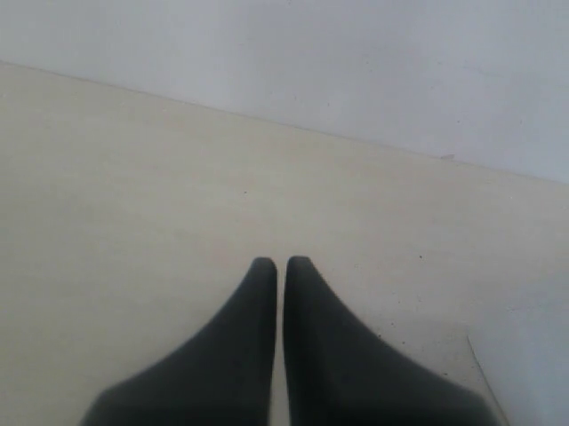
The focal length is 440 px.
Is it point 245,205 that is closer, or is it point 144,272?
point 144,272

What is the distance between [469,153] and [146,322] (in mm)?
579

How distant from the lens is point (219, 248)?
419mm

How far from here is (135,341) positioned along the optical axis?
1.036ft

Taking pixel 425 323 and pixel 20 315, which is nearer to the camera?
pixel 20 315

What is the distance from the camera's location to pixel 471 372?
0.350 m

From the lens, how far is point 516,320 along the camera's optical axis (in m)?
0.333

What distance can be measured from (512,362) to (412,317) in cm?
8.7

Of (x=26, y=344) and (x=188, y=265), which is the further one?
(x=188, y=265)

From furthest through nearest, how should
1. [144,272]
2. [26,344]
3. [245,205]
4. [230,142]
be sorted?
[230,142] → [245,205] → [144,272] → [26,344]

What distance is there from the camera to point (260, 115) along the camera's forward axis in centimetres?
69.3

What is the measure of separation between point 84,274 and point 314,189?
0.286 metres

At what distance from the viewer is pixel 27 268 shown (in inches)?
13.77

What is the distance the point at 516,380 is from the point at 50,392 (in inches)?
12.49

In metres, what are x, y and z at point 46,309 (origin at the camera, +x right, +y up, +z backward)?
(-0.172, -0.085, -0.322)

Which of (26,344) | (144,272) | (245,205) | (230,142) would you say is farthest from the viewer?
(230,142)

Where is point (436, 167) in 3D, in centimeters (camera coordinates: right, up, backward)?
(24.1, 4.1, -68.6)

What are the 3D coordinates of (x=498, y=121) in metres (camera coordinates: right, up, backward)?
(0.330, 0.111, -0.677)

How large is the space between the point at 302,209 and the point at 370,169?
0.561ft

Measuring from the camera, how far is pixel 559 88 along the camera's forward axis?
640mm

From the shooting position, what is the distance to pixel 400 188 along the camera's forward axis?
603mm

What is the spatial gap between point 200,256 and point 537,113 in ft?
1.832

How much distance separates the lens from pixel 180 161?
535 mm
